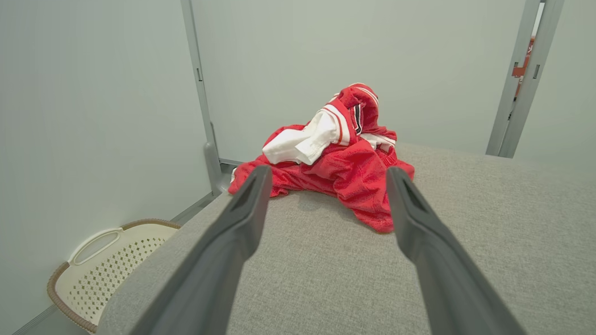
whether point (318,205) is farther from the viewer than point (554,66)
No.
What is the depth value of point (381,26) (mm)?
Around 735mm.
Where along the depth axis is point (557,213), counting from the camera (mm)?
Around 310mm.
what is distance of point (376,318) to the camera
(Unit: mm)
Around 233mm.
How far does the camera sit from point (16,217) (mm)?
Around 514mm.
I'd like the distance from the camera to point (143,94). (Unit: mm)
Around 675mm.
